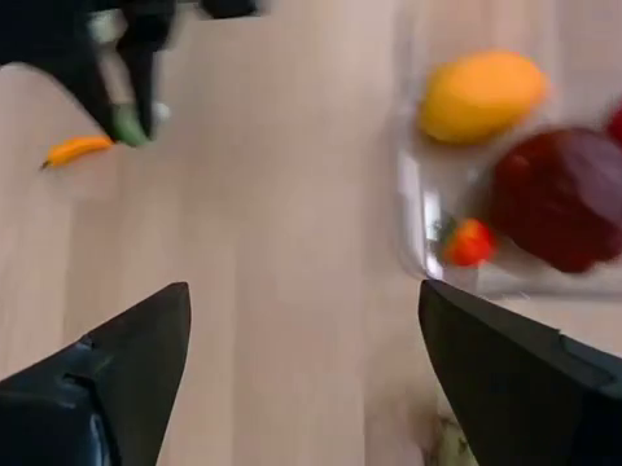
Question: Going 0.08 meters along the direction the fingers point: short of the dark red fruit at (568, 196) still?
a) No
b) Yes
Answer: b)

